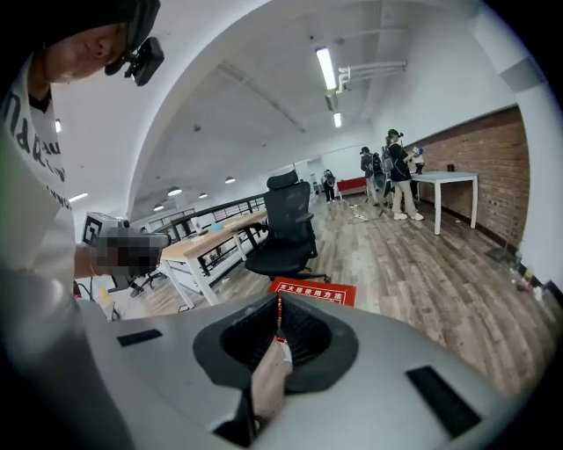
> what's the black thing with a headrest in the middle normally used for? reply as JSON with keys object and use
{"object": "office chair", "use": "sitting at a desk or table"}
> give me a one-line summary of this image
A fisheye view from a gripper in a large room with a wood-look floor, showing an office chair, tables, a person close by on the left and a few more people in the background.
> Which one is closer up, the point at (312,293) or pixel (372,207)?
point at (312,293)
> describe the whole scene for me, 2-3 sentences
This is a bright indoor space with white walls, a stretch of brick wall on the right and ceiling lights overhead. A black swivel chair stands near wood-topped tables, with a red sign with white Chinese text in front of it. Someone with a head-mounted device leans in at the left, and several people stand at the far end near a white table.
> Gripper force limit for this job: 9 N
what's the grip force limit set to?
9 N
